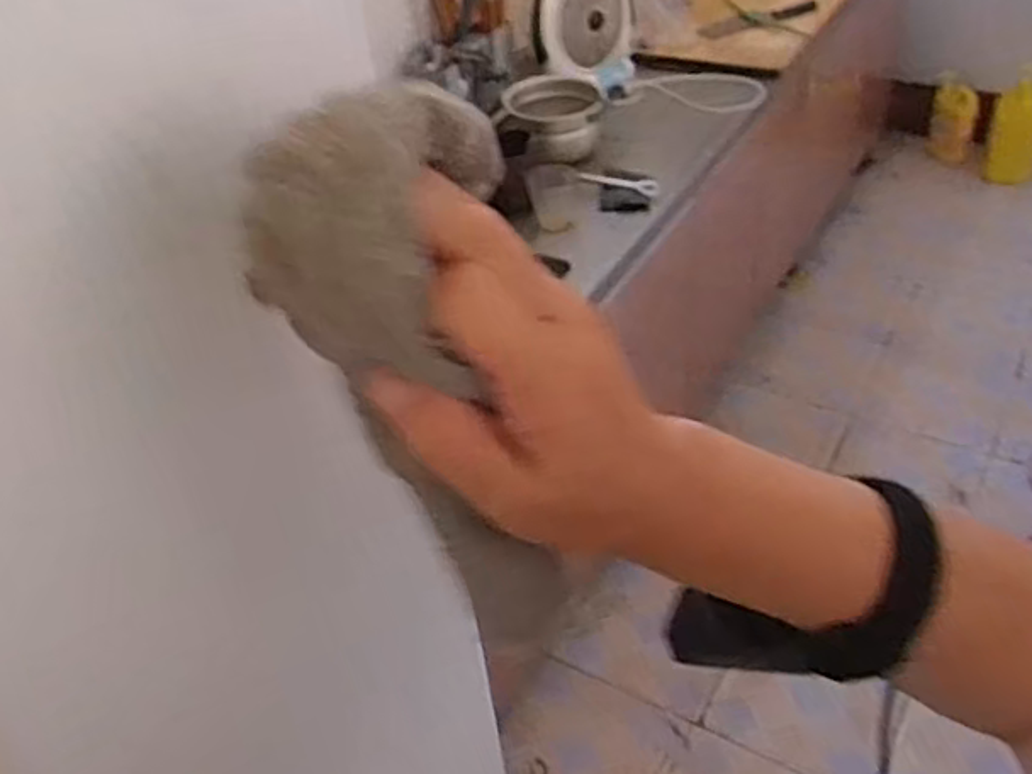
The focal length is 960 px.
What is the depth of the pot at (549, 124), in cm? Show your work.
Edge pixels: (496, 118), (600, 118)
Actual span ~ 18.6 cm
Span in the image = 600 - 496 = 104 px
Distance = focal length * actual span / span in the image = 960 * 18.6 / 104 = 171.7 cm
